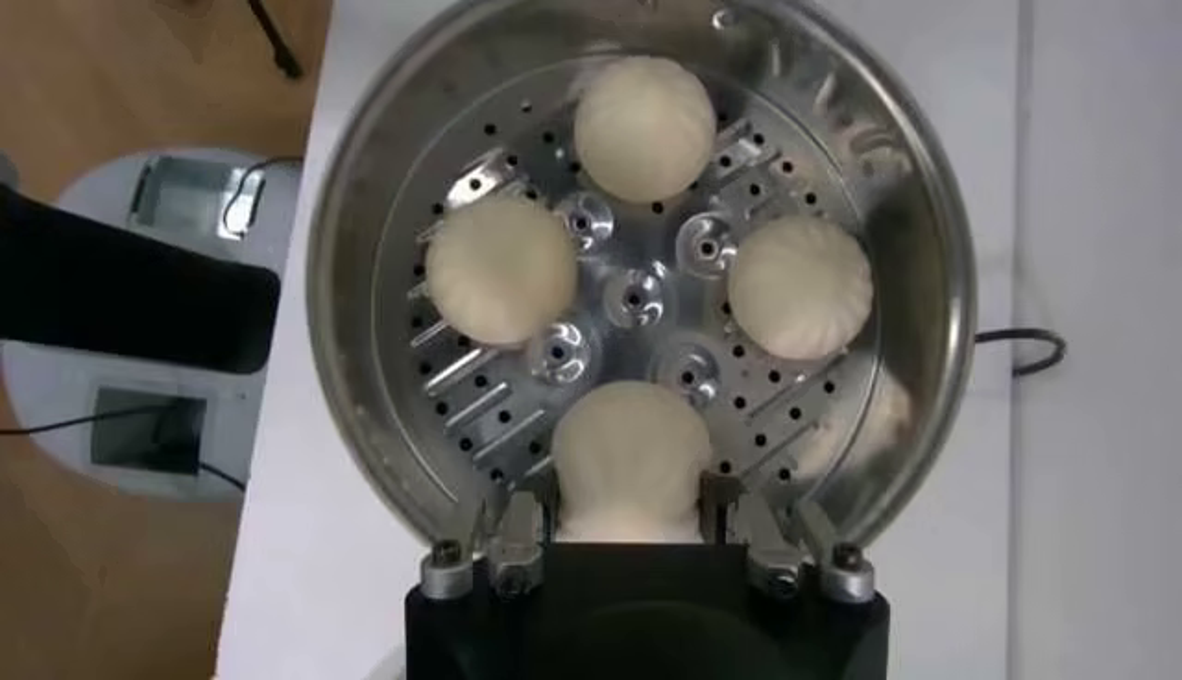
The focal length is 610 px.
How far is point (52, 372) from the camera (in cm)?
91.6
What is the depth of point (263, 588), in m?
0.441
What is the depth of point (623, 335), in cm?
32.9
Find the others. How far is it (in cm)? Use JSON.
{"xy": [503, 268], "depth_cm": 28.7}
